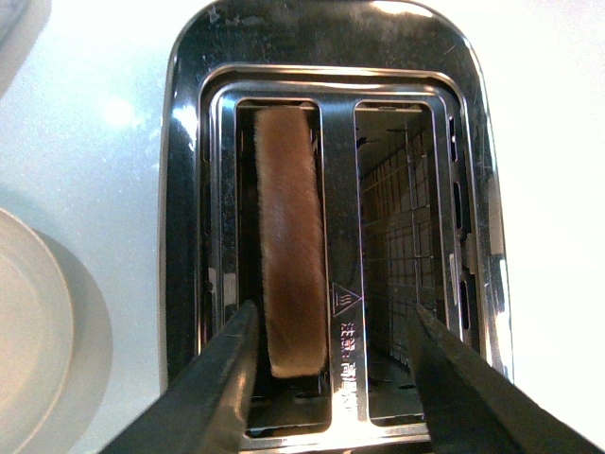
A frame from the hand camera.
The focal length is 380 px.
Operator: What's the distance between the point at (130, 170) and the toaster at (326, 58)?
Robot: 23.7 cm
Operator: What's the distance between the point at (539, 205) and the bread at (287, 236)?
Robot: 34.7 cm
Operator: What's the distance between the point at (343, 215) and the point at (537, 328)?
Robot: 31.6 cm
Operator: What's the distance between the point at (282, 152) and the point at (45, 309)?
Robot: 26.9 cm
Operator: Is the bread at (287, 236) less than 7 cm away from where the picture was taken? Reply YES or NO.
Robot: NO
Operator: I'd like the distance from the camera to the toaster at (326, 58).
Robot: 16.8 cm
